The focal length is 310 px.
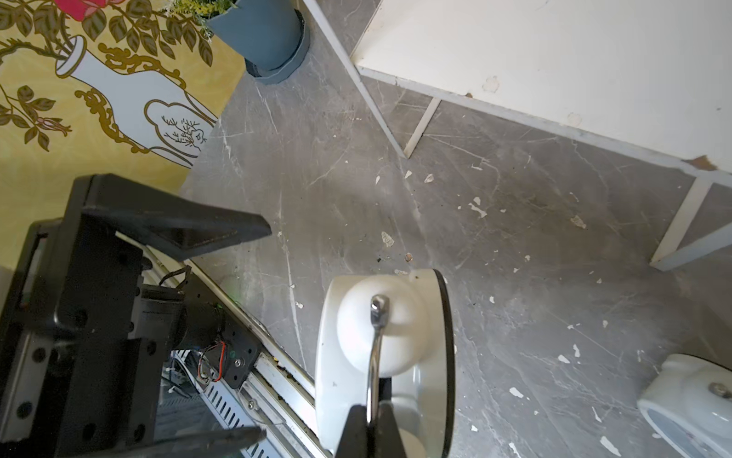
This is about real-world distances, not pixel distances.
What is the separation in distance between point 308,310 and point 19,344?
30.7cm

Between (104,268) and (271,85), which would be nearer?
(104,268)

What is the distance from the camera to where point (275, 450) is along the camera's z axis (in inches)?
14.81

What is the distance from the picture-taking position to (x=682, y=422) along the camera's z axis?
0.644ft

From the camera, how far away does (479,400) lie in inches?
12.19

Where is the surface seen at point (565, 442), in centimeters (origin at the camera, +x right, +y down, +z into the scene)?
(18.2, 18.2, 27.5)

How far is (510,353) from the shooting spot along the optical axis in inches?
12.25

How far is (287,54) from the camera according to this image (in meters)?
0.536

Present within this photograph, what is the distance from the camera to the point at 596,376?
0.280 meters

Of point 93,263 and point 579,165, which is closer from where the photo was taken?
point 93,263

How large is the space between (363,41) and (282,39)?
29.7 centimetres

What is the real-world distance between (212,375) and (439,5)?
0.497 m

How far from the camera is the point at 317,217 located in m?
0.451

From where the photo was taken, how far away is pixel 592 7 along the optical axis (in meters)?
0.210

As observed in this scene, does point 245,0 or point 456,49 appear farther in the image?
point 245,0

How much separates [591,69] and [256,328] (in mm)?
446

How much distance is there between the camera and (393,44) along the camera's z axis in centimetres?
26.8

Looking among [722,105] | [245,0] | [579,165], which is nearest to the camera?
[722,105]

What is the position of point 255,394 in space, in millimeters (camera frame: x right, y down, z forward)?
(-149, 209, 409)

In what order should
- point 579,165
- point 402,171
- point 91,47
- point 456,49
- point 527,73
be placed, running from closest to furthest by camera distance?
point 527,73
point 456,49
point 579,165
point 402,171
point 91,47

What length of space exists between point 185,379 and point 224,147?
37.2 centimetres

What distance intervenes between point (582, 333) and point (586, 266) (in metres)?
0.061

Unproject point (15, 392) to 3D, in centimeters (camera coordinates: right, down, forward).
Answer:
(-13.5, 5.9, 11.6)
